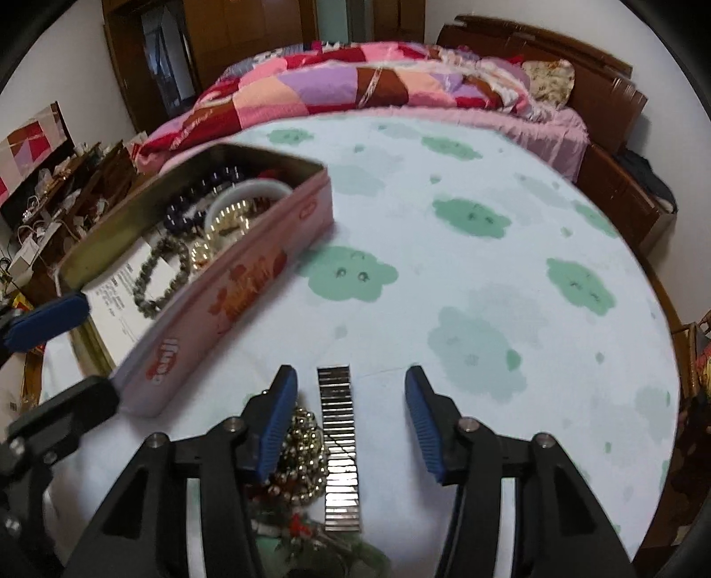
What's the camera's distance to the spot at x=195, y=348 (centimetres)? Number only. 13.3
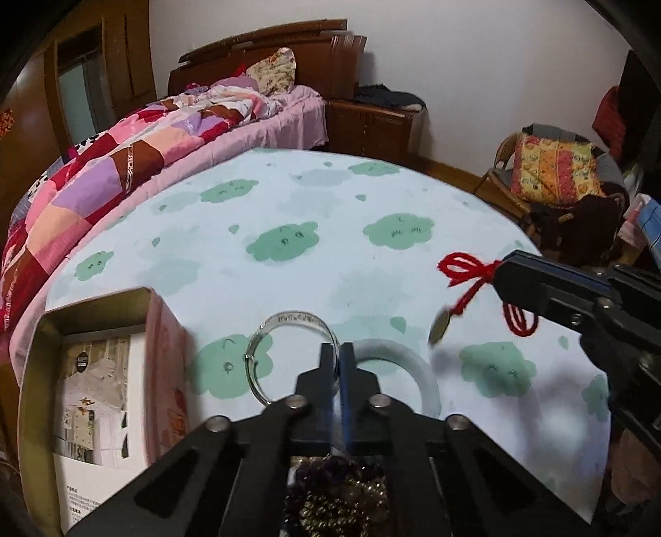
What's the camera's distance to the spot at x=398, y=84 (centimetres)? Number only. 125.7
